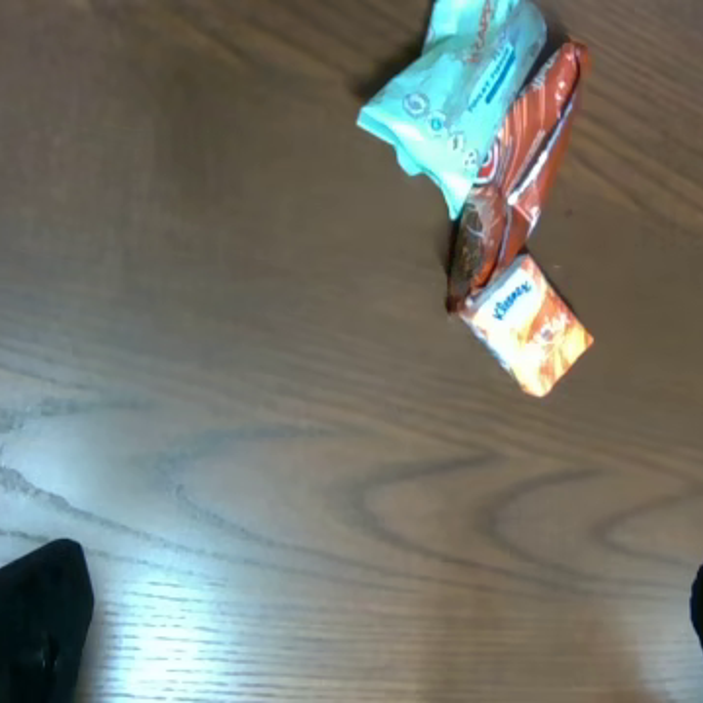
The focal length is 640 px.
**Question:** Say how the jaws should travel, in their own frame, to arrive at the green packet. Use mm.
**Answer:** right: 24 millimeters / up: 39 millimeters / forward: 282 millimeters

